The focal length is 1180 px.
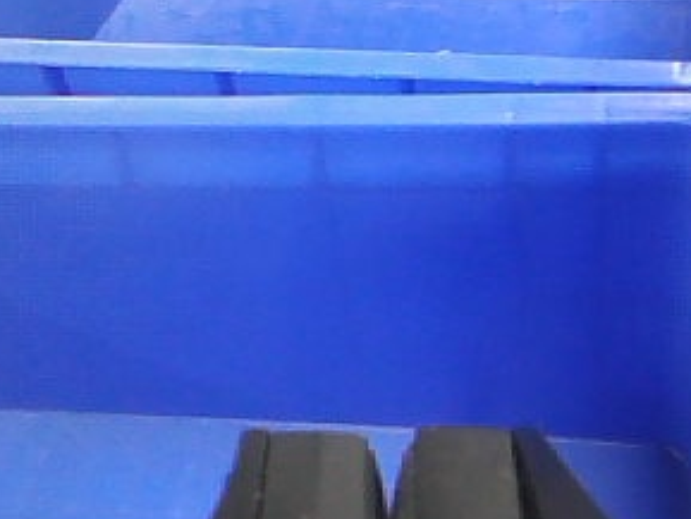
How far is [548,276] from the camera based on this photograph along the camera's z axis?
0.410m

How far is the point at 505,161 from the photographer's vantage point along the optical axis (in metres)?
0.379

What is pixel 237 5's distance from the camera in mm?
744

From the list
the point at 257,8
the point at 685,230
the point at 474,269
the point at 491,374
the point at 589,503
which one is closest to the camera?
the point at 589,503

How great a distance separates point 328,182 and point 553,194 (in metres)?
0.075

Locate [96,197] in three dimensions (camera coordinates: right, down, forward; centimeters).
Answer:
(-8.7, -2.2, 41.9)

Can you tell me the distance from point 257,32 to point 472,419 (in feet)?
1.120

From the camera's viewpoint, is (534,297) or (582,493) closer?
(582,493)

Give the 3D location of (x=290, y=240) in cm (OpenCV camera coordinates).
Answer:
(-1.9, -0.7, 41.8)

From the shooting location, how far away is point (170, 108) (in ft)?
1.295

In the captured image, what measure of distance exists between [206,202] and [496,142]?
0.344 feet

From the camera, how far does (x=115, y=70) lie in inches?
16.94

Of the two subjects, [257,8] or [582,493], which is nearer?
[582,493]

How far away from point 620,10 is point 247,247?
1.180 feet

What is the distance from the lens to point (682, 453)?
1.465 feet

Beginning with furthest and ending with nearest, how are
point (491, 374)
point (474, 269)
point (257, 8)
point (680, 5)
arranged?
point (257, 8) → point (680, 5) → point (491, 374) → point (474, 269)

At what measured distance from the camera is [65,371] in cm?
49.1

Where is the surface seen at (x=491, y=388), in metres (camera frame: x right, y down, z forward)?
(0.056, 0.049, 0.455)

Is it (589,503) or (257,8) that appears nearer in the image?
(589,503)

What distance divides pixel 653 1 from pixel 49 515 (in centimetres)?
44.6

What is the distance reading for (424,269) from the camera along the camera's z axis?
0.417 meters

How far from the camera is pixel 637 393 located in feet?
1.454
